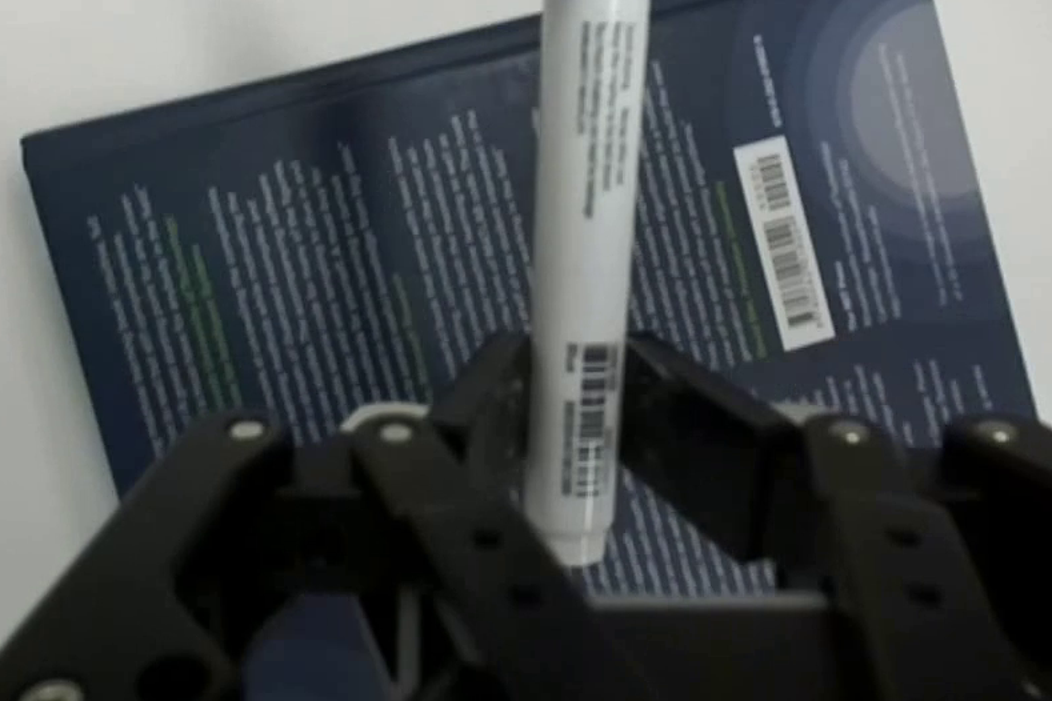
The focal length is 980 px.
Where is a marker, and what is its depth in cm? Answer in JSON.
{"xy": [587, 148], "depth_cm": 14.7}
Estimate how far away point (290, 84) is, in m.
0.241
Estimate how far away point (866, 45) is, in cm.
25.5
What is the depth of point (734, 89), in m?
0.251
